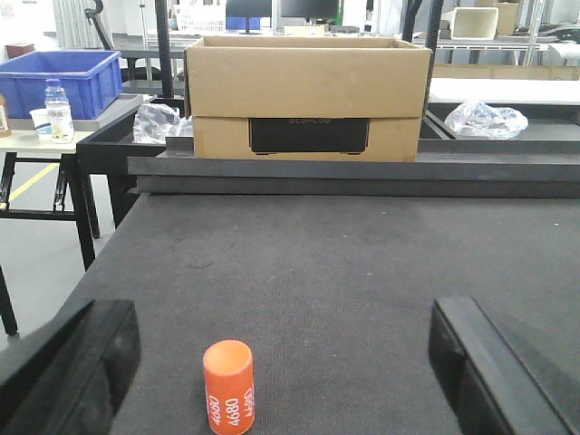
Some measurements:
### Q: distance between the orange cylinder at pixel (228,387) and the desk at pixel (362,263)? Give it in metres.
0.36

### At what distance from the camera does the desk at pixel (362,263) appear? Give it in metres.
0.71

### The orange cylinder at pixel (228,387) is how far from the camera? Give it in metres.
0.40

